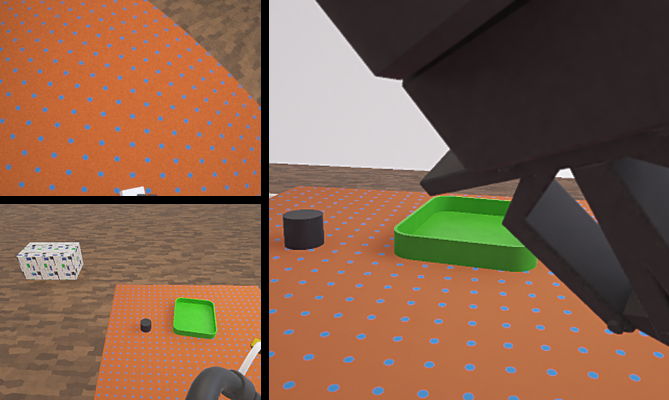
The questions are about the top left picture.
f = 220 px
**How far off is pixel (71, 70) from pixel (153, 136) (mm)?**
About 152 mm, straight-line.

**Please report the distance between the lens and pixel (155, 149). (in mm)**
Somewhere near 278 mm.

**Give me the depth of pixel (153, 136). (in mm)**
The depth is 285 mm.

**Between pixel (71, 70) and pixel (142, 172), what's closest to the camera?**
Pixel (142, 172), it seems.

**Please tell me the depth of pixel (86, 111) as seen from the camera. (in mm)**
The depth is 284 mm.

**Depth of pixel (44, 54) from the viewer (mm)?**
Roughly 314 mm from the viewpoint.

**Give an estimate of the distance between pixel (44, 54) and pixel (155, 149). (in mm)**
I get 219 mm.

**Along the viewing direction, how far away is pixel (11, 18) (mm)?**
It's 338 mm away.

